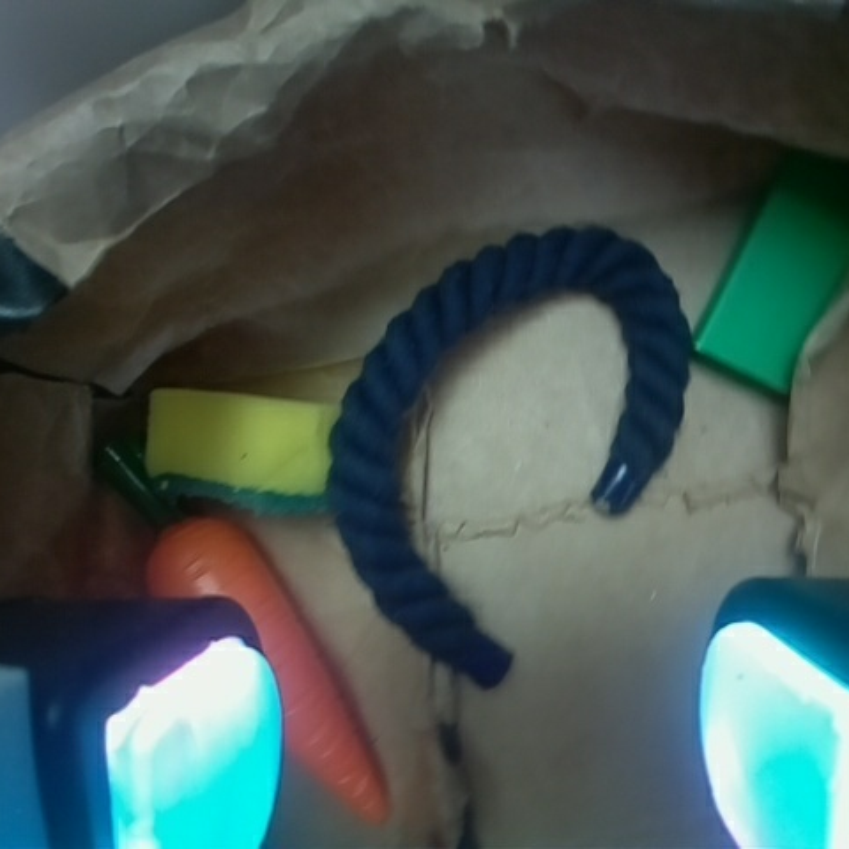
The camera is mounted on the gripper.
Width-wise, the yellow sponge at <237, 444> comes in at 2.8 cm.
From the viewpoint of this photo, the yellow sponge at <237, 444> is 14.6 cm away.
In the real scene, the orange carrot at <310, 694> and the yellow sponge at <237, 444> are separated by 6.9 cm, point to point.
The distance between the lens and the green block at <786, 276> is 15.5 cm.
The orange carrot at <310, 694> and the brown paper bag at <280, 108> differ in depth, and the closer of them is the brown paper bag.
